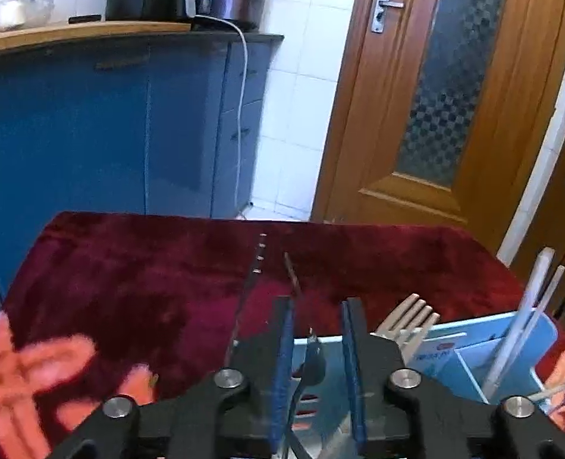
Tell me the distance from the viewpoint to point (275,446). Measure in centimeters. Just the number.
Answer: 6.9
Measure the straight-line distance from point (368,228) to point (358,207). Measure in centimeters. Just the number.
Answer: 109.9
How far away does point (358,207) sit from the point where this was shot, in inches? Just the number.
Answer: 61.2
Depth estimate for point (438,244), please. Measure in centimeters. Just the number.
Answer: 46.6
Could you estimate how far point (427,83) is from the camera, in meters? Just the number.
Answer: 1.248
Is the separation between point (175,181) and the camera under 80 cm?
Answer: No.
